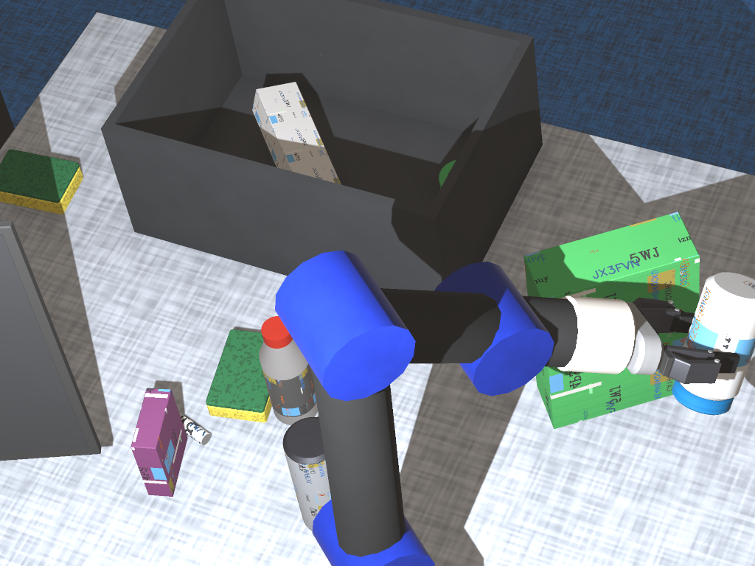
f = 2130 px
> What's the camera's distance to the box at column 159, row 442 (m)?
Approximately 2.07m.
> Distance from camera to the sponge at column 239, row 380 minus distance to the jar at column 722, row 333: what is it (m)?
0.29m more distance.
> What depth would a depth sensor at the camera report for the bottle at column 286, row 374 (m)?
The camera is 2.09m from the bottle at column 286, row 374.
